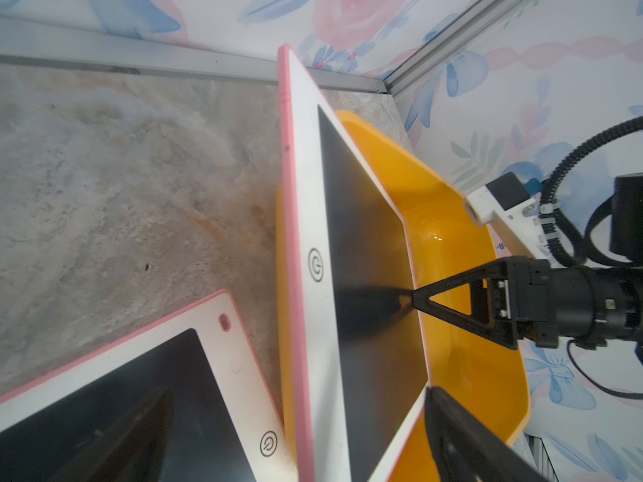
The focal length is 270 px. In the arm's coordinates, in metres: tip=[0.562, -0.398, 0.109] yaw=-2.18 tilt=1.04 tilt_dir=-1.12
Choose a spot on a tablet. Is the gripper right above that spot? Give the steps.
Tablet: at (359, 375)
Where the gripper would land: (299, 398)
Gap right in the image ≈ 0.036 m
Gap up in the image ≈ 0.006 m
Image right, in the arm's axes = (cos(yaw), sin(yaw)) = (cos(-2.18), sin(-2.18)) = (-0.572, -0.820)
Image up, in the arm's axes = (-sin(yaw), cos(yaw)) = (0.820, -0.572)
Move = gap right × image right + gap up × image up = 0.036 × (-0.572, -0.820) + 0.006 × (0.820, -0.572) = (-0.016, -0.033) m
Target = tip + move = (0.562, -0.398) + (-0.016, -0.033) = (0.546, -0.431) m
Length of the move = √((-0.016)² + (-0.033)²) = 0.037 m
Lined up (within 0.02 m)? 0.037 ≥ 0.02, so no
